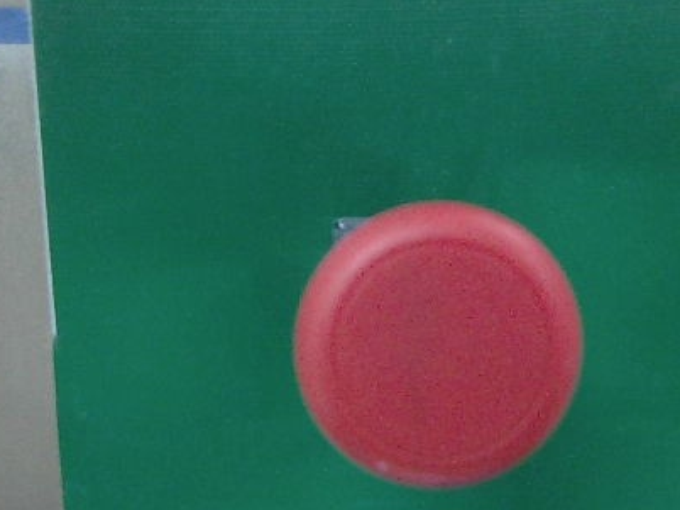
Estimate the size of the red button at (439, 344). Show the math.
Real size ~ 5.2 cm
Endpoints: (295, 344), (581, 344)
Apparent size = 581 - 295 = 286 px
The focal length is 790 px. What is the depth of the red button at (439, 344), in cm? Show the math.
Distance = focal length * real size / apparent size = 790 * 5.2 / 286 = 14.4 cm
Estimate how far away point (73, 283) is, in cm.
16.9
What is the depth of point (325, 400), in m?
0.138
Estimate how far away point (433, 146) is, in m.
0.169
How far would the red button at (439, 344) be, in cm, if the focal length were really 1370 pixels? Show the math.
Distance = focal length * real size / apparent size = 1370 * 5.2 / 286 = 24.9 cm
